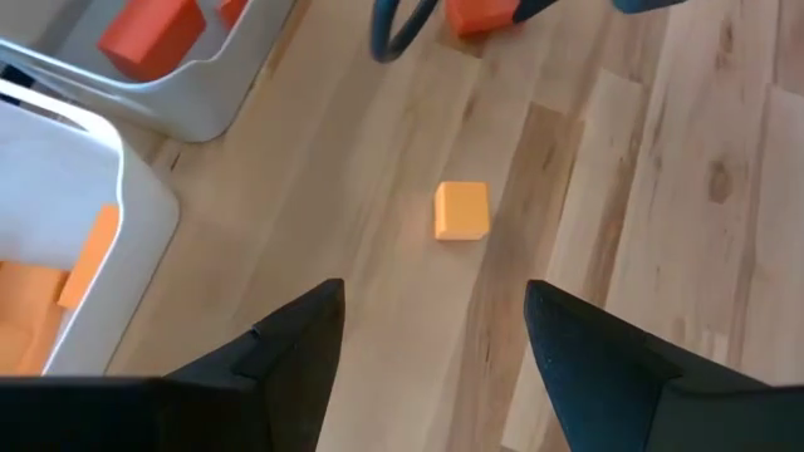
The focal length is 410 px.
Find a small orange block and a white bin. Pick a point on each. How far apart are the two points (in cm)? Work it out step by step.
Small orange block: at (461, 196), depth ≈ 24.3 cm
White bin: at (70, 168), depth ≈ 24.8 cm
Gap in the image plane ≈ 24.1 cm
Depth gap = 24.8 - 24.3 = 0.5 cm
Distance = sqrt(gap in the image plane^2 + depth gap^2) = sqrt(24.1^2 + 0.5^2) = 24.1 cm
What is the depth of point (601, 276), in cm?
26.9
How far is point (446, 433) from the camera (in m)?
0.237
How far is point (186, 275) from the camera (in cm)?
24.4
